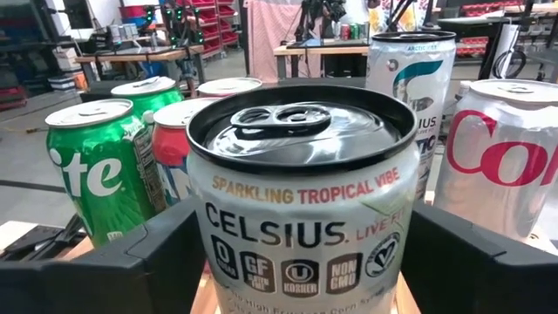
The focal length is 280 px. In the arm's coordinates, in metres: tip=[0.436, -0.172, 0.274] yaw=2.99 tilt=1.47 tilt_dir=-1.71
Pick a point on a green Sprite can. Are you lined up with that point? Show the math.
Green Sprite can: at (98, 138)
Where the gripper would land if lowered vertically: (304, 202)
Offset right in the picture ≈ -0.125 m
Offset up in the picture ≈ 0.074 m
Picture right, in the arm's axes = (cos(yaw), sin(yaw)) = (cos(2.99), sin(2.99)) = (-0.989, 0.151)
Picture up, in the arm's axes = (-sin(yaw), cos(yaw)) = (-0.151, -0.989)
Move = offset right · picture right + offset up · picture up = -0.125 · (-0.989, 0.151) + 0.074 · (-0.151, -0.989) = (0.112, -0.092) m
Goal = tip + move = (0.436, -0.172) + (0.112, -0.092) = (0.548, -0.264) m
Distance to move = √(0.112² + (-0.092)²) = 0.145 m
Lined up (within 0.02 m)? 0.145 ≥ 0.02, so no
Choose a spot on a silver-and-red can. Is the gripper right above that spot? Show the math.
Silver-and-red can: at (497, 179)
Where the gripper would land if lowered vertically: (304, 202)
Offset right in the picture ≈ 0.124 m
Offset up in the picture ≈ 0.062 m
Picture right, in the arm's axes = (cos(yaw), sin(yaw)) = (cos(2.99), sin(2.99)) = (-0.989, 0.151)
Picture up, in the arm's axes = (-sin(yaw), cos(yaw)) = (-0.151, -0.989)
Move = offset right · picture right + offset up · picture up = 0.124 · (-0.989, 0.151) + 0.062 · (-0.151, -0.989) = (-0.132, -0.043) m
Goal = tip + move = (0.436, -0.172) + (-0.132, -0.043) = (0.304, -0.215) m
Distance to move = √((-0.132)² + (-0.043)²) = 0.139 m
Lined up (within 0.02 m)? 0.139 ≥ 0.02, so no
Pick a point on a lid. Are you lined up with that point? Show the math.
Lid: at (84, 114)
Where the gripper would land if lowered vertically: (304, 202)
Offset right in the picture ≈ -0.139 m
Offset up in the picture ≈ 0.091 m
Picture right, in the arm's axes = (cos(yaw), sin(yaw)) = (cos(2.99), sin(2.99)) = (-0.989, 0.151)
Picture up, in the arm's axes = (-sin(yaw), cos(yaw)) = (-0.151, -0.989)
Move = offset right · picture right + offset up · picture up = -0.139 · (-0.989, 0.151) + 0.091 · (-0.151, -0.989) = (0.124, -0.111) m
Goal = tip + move = (0.436, -0.172) + (0.124, -0.111) = (0.560, -0.283) m
Distance to move = √(0.124² + (-0.111)²) = 0.166 m
Lined up (within 0.02 m)? 0.166 ≥ 0.02, so no
